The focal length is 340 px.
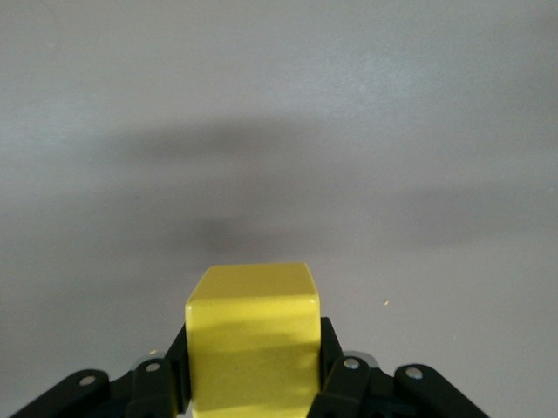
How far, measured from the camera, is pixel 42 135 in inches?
11.73

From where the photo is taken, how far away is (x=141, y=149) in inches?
11.76

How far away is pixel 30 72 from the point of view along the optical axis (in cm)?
28.4

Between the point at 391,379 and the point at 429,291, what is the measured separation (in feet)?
0.789

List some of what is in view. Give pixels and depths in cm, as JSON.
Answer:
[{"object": "block", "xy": [253, 335], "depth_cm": 12.4}]

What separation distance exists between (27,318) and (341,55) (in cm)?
40.2

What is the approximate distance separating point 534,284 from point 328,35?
301mm

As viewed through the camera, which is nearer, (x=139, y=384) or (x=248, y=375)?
(x=139, y=384)

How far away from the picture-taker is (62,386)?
0.338ft

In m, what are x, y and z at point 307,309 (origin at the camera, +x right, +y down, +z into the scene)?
(0.010, 0.037, 0.125)

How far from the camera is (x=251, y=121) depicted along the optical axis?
290mm

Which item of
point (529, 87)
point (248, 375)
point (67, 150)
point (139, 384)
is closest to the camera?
point (139, 384)

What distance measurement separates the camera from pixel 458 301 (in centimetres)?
32.9

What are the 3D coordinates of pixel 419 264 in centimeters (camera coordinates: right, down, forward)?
(13.2, 5.1, 32.0)

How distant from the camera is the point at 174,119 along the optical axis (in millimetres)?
291

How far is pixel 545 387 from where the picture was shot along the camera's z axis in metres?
0.353

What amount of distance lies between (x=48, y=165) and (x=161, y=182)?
0.345ft
